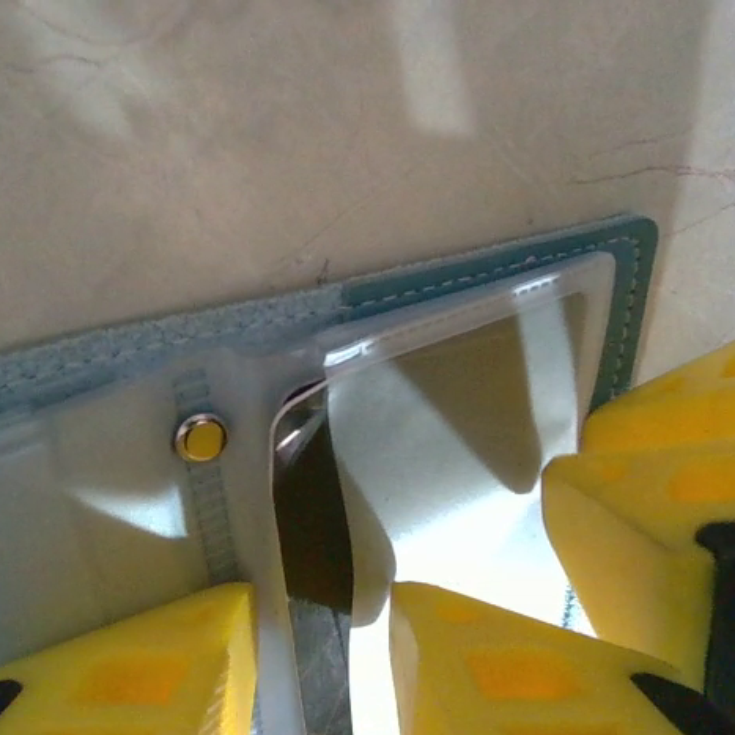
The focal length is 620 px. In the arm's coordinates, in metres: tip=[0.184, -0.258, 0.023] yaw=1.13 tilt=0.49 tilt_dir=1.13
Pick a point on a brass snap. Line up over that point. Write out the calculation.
Brass snap: at (199, 438)
Spot straight below the gripper: (322, 613)
Offset right in the picture ≈ -0.015 m
Offset up in the picture ≈ 0.035 m
Picture right, in the arm's axes = (cos(yaw), sin(yaw)) = (cos(1.13), sin(1.13)) = (0.427, 0.904)
Picture up, in the arm's axes = (-sin(yaw), cos(yaw)) = (-0.904, 0.427)
Move = offset right × picture right + offset up × picture up = -0.015 × (0.427, 0.904) + 0.035 × (-0.904, 0.427) = (-0.038, 0.001) m
Goal = tip + move = (0.184, -0.258) + (-0.038, 0.001) = (0.146, -0.257) m
Length of the move = √((-0.038)² + 0.001²) = 0.038 m
Lined up before moving (within 0.02 m)? 0.038 ≥ 0.02, so no
